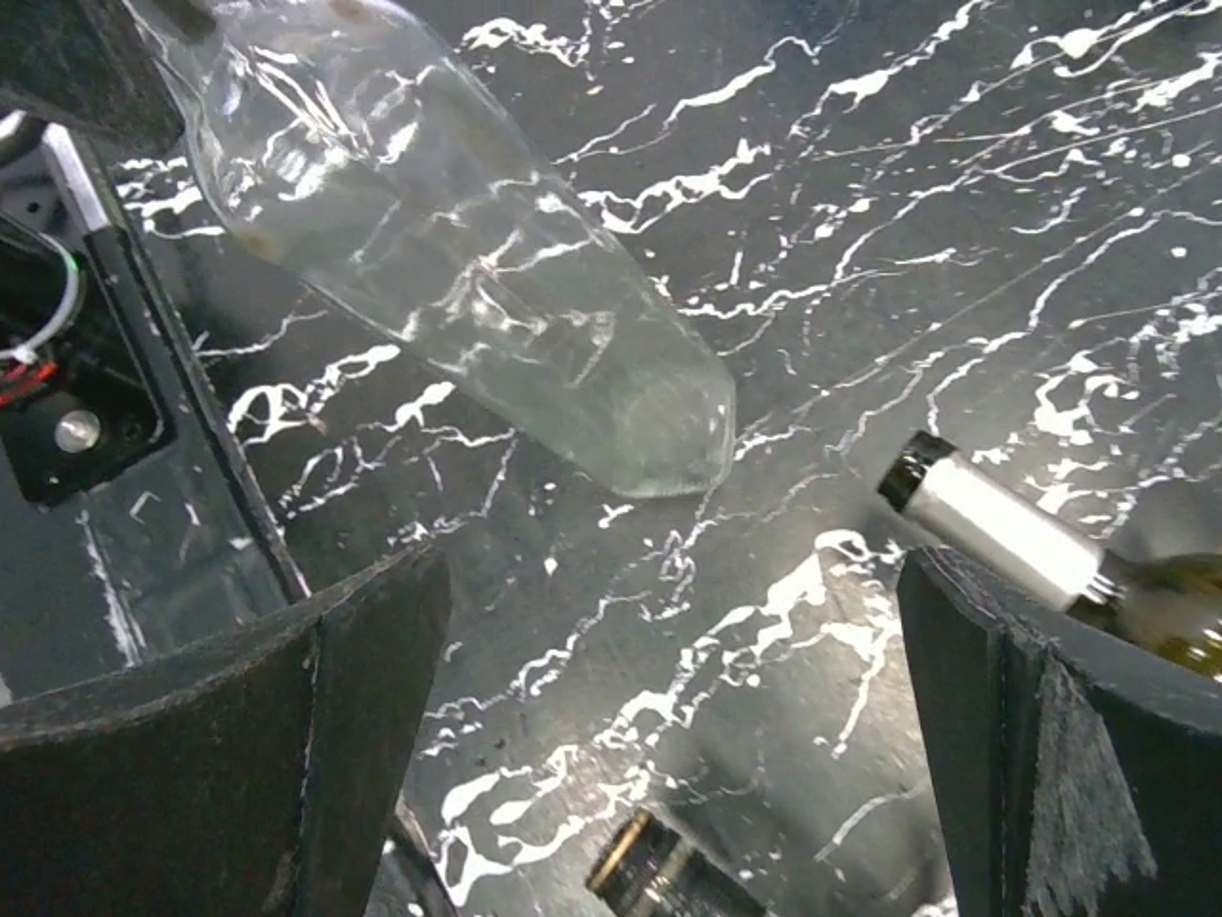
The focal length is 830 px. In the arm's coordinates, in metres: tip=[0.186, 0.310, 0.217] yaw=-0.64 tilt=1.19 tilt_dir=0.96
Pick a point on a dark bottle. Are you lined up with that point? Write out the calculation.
Dark bottle: at (653, 879)
Where the gripper would land, going straight down: (733, 660)
Gap right in the image ≈ -0.021 m
Gap up in the image ≈ -0.069 m
Image right, in the arm's axes = (cos(yaw), sin(yaw)) = (cos(-0.64), sin(-0.64)) = (0.802, -0.597)
Image up, in the arm's axes = (-sin(yaw), cos(yaw)) = (0.597, 0.802)
Move = gap right × image right + gap up × image up = -0.021 × (0.802, -0.597) + (-0.069) × (0.597, 0.802) = (-0.058, -0.043) m
New position = tip + move = (0.186, 0.310) + (-0.058, -0.043) = (0.128, 0.267) m
Length of the move = √((-0.058)² + (-0.043)²) = 0.072 m
Lined up (within 0.02 m)? 0.072 ≥ 0.02, so no
